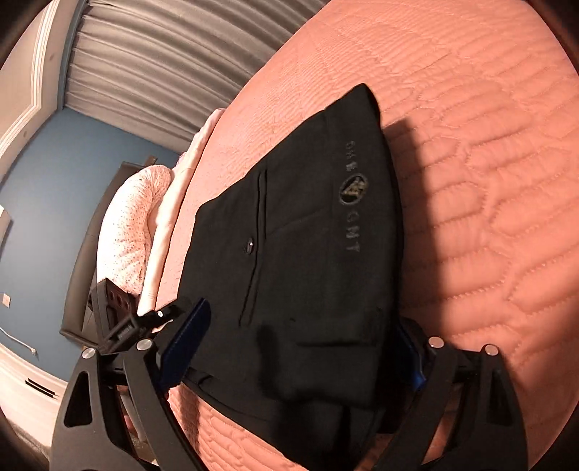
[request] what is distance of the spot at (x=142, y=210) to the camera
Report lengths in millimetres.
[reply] Approx. 1009 mm.
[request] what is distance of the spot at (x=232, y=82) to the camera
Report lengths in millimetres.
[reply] Approx. 1306 mm.
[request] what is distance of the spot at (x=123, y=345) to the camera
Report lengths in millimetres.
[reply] Approx. 160 mm.
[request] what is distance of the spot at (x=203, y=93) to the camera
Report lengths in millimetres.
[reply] Approx. 1367 mm.
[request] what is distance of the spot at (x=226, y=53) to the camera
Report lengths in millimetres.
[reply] Approx. 1056 mm.
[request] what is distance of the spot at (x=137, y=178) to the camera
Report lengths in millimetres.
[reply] Approx. 1036 mm.
